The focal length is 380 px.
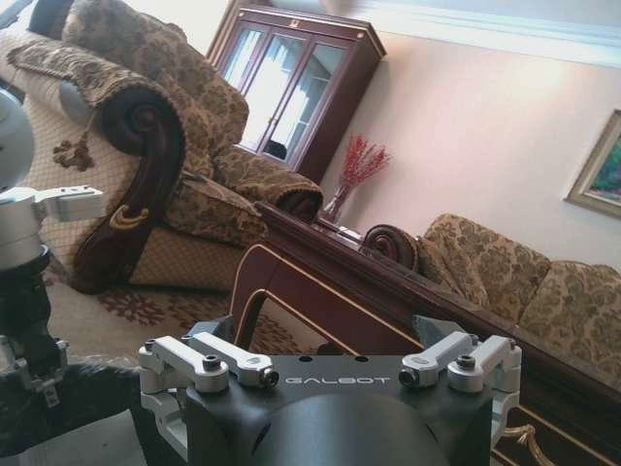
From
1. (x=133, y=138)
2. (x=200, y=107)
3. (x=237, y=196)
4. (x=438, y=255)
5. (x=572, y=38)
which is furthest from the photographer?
(x=572, y=38)

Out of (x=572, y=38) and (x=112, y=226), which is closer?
(x=112, y=226)

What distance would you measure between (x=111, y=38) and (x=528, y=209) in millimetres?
2600

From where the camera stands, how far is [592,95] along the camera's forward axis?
8.227 ft

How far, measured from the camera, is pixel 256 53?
355.2 cm

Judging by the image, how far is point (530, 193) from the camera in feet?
8.51

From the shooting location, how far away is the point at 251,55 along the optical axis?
357.8 centimetres

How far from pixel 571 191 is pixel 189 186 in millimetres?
2445

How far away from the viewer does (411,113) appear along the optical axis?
10.247ft

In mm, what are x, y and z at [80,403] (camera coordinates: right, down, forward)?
(-244, 182, 407)

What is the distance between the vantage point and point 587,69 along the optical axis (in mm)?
2547

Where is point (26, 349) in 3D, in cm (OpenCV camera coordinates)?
(-24.6, 10.1, 33.2)

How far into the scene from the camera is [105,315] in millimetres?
1106

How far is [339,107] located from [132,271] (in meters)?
2.40

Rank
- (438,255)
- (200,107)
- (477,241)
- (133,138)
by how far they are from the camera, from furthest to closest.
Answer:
1. (477,241)
2. (438,255)
3. (200,107)
4. (133,138)

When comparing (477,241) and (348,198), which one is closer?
(477,241)

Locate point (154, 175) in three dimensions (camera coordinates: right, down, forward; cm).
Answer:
(-46.3, -18.5, 116.2)

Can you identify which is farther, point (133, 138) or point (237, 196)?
point (237, 196)

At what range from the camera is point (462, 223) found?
8.228 ft

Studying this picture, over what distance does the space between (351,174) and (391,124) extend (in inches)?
22.05

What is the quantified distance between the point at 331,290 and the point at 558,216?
7.530 ft

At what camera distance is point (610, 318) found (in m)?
2.01

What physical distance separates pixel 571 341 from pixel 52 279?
242.4cm
